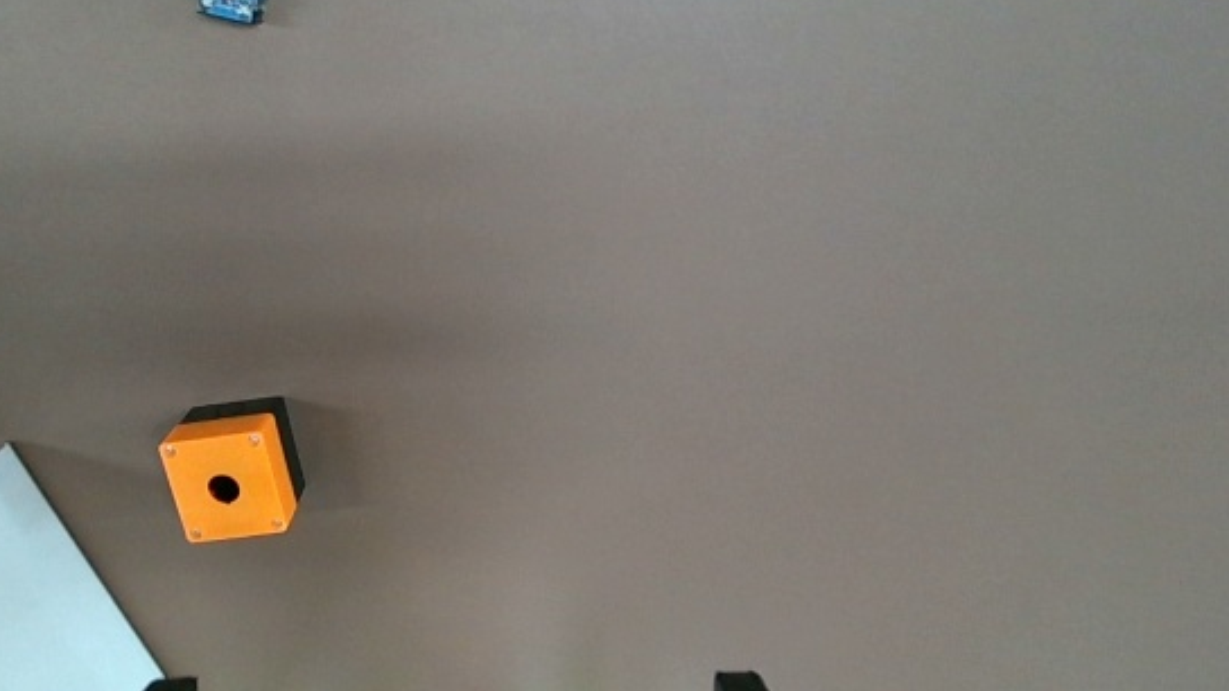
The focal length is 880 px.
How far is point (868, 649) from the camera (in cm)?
72.6
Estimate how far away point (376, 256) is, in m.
0.605
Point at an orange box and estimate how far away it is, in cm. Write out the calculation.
Location: (231, 459)
Endpoints: (169, 480), (296, 462)
Size in pixels = sqrt((296 - 169)^2 + (480 - 462)^2) = 128 px
Actual size: about 8.6 cm
Distance = focal length * actual size / size in pixels = 880 * 8.6 / 128 = 59.1 cm
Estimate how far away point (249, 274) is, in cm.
60.8
